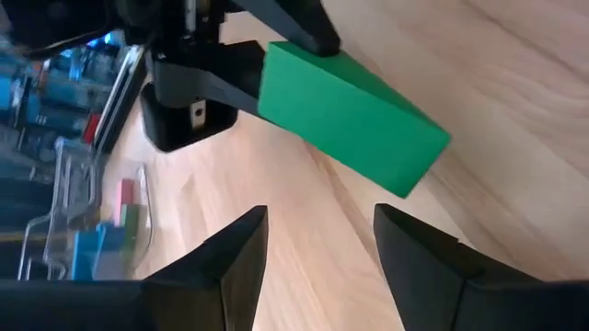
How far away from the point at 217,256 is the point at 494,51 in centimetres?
15.3

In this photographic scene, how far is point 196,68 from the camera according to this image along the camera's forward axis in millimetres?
145

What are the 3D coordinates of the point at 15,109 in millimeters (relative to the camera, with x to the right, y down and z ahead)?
(-3346, -700, 3508)

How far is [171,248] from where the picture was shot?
34.4 centimetres

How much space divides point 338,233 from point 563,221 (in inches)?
4.22

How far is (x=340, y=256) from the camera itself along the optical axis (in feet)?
0.595

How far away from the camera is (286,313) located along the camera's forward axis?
0.668 feet

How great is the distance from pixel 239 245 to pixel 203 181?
0.259 meters

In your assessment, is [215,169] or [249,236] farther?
[215,169]

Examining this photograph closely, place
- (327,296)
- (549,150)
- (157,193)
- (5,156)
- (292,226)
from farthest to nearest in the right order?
1. (5,156)
2. (157,193)
3. (292,226)
4. (327,296)
5. (549,150)

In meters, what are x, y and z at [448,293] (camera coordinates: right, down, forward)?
(0.033, 0.028, 0.065)

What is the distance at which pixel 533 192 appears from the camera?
0.396 feet

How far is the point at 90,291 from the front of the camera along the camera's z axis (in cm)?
3.5

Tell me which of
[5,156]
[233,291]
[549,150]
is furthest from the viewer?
[5,156]

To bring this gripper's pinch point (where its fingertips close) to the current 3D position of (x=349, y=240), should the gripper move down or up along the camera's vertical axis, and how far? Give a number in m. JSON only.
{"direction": "down", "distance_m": 0.024}

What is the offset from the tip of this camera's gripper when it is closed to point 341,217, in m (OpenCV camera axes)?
(0.018, 0.011, 0.076)

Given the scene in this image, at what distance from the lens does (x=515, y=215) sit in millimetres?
124

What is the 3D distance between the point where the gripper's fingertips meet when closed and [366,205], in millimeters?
72

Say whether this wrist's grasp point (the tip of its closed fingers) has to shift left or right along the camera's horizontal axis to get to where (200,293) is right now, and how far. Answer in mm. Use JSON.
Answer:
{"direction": "left", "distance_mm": 26}

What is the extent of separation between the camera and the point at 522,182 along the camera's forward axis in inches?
4.88

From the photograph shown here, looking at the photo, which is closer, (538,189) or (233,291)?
(233,291)

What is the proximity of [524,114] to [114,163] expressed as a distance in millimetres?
511

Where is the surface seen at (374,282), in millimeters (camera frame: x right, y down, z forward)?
(42, 63, 163)

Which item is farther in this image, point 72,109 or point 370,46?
point 72,109

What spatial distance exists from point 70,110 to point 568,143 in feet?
16.009

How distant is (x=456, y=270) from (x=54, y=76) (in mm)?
5032

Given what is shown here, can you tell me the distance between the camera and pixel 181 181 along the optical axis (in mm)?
355
